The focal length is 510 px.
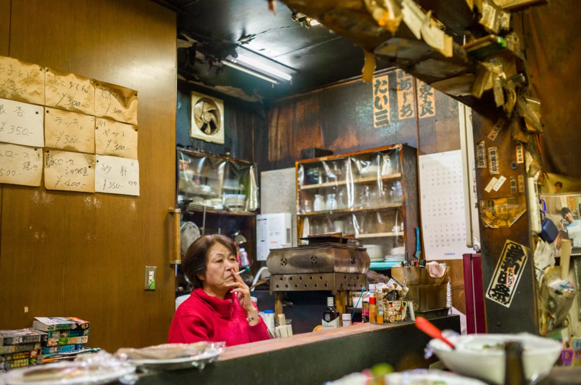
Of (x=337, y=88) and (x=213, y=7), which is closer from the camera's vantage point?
(x=213, y=7)

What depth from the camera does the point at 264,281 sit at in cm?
467

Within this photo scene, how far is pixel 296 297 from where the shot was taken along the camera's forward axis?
392cm

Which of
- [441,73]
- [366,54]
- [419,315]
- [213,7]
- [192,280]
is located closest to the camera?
[366,54]

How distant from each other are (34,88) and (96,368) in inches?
92.0

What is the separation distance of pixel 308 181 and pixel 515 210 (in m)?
3.99

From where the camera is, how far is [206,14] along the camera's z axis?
4.48 m

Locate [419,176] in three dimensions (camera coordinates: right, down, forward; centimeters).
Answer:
(140, -18, 553)

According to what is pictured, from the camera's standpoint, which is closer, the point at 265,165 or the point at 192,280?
the point at 192,280

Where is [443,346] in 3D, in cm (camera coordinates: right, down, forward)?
(43, 43, 141)

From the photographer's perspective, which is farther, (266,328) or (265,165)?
(265,165)

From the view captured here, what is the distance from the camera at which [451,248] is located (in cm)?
520

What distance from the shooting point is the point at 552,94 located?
106 inches

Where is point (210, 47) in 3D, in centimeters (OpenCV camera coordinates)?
(-82, -148, 516)

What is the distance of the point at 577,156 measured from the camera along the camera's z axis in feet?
8.68

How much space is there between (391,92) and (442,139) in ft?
2.83

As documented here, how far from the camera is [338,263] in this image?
11.6 ft

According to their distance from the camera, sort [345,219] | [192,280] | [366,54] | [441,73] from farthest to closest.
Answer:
[345,219], [192,280], [441,73], [366,54]

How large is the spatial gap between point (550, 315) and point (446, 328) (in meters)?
0.71

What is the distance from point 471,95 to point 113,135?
2.36m

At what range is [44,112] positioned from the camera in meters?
3.12

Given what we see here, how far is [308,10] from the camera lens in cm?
149

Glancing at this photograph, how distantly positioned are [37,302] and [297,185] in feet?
11.5
